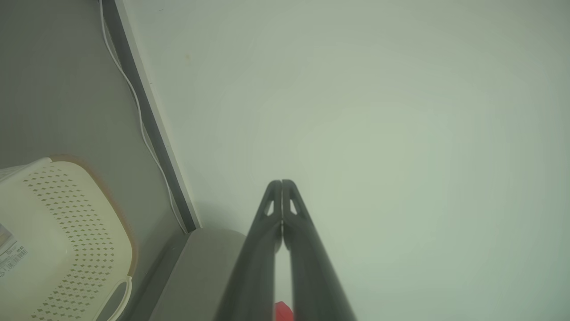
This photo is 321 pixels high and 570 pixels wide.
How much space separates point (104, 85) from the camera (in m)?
0.601

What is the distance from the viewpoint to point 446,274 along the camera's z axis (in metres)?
1.050

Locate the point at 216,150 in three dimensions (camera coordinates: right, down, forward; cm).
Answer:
(-25.9, -7.4, 80.9)

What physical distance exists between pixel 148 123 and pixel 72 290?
0.537 meters

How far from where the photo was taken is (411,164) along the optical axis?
0.784 m

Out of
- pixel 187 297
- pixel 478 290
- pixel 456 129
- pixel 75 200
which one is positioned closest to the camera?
pixel 75 200

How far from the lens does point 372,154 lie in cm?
77.6

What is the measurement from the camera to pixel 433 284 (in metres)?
1.095

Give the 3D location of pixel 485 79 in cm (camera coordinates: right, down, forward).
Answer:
(60.5, -27.8, 63.8)

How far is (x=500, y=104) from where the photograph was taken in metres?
0.670

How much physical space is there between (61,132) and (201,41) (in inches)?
16.78

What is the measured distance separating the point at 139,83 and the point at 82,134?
25.9cm

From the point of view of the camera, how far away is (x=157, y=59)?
66.4 centimetres

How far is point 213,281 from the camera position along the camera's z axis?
2.148 feet

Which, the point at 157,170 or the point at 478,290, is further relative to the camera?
the point at 478,290

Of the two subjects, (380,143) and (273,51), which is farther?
(380,143)

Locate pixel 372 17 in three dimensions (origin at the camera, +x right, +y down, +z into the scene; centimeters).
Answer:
(23.3, -41.5, 57.8)

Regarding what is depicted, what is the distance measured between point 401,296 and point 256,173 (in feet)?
3.438

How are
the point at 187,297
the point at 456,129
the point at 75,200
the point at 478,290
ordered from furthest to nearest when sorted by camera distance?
the point at 478,290, the point at 456,129, the point at 187,297, the point at 75,200

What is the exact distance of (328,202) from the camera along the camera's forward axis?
0.891 meters

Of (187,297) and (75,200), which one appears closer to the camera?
(75,200)

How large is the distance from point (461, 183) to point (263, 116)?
0.774 meters

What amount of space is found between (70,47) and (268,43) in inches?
19.57
